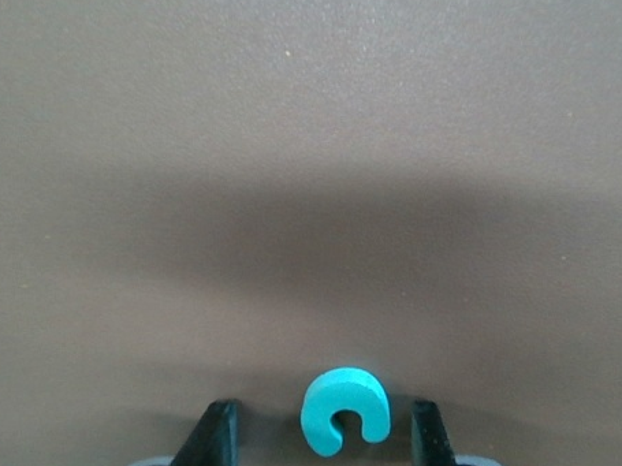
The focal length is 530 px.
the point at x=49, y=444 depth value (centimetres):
16.6
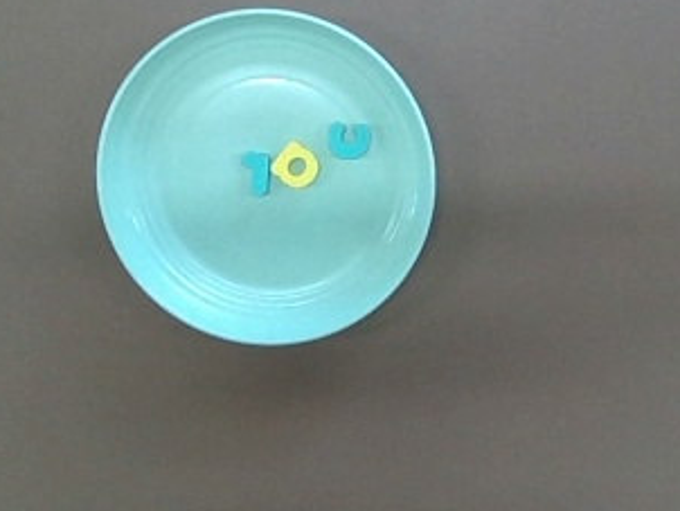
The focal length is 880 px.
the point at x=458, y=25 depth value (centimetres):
50.7
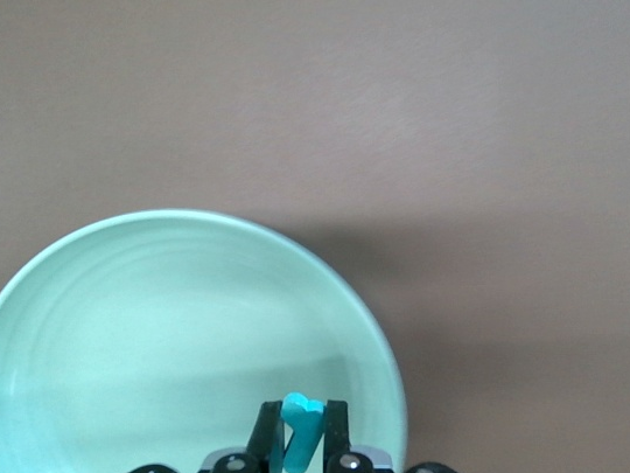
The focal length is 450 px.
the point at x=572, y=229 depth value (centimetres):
20.9
